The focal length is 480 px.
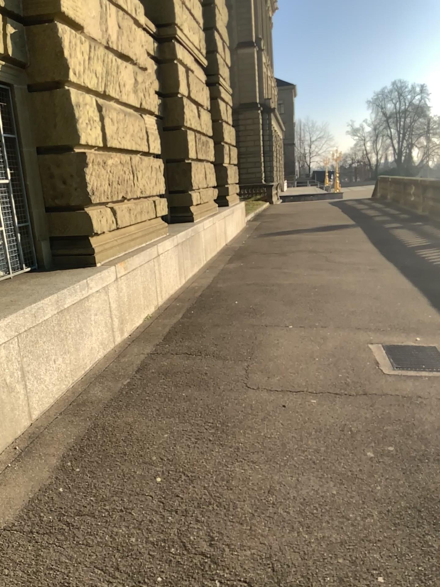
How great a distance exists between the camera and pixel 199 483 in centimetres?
237

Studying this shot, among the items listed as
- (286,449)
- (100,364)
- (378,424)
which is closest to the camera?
(286,449)

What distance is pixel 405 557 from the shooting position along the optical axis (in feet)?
6.22

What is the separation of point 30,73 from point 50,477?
3217mm

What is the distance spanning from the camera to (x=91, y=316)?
12.4ft

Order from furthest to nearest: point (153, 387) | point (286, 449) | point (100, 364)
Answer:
point (100, 364)
point (153, 387)
point (286, 449)

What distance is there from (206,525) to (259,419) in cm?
95

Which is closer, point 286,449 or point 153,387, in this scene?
point 286,449

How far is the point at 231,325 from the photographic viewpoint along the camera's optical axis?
4.69 metres

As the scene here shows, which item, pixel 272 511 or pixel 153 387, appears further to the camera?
pixel 153 387

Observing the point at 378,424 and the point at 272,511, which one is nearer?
the point at 272,511

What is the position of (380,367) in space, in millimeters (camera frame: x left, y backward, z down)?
(-1217, -3646, 602)

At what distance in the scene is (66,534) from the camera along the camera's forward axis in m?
2.07

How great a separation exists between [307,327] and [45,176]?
2.73 m

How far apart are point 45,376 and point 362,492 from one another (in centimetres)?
204

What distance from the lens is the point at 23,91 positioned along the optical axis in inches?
159

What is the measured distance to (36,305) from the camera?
316cm

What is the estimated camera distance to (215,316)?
16.3ft

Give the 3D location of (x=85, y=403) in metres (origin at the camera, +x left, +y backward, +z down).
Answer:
(0.90, -3.24, 0.78)

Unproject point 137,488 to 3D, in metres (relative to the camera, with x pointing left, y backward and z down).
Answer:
(0.40, -2.35, 0.98)

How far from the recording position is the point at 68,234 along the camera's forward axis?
4383 millimetres

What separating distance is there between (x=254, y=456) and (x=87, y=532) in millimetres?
924

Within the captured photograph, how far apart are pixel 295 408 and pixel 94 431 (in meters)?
1.26
